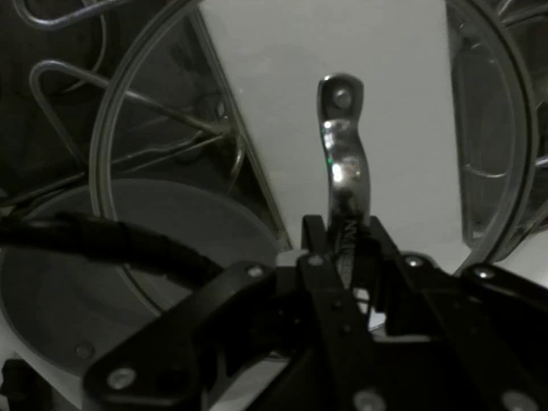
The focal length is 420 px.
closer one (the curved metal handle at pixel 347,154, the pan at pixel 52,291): The curved metal handle.
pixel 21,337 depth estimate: 0.311 m.
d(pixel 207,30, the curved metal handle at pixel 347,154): 0.186 m.
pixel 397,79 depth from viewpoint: 0.332 m.
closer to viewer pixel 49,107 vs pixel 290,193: Pixel 49,107.
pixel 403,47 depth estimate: 0.319 m.
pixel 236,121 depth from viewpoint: 0.330 m.
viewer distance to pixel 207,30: 0.291 m.
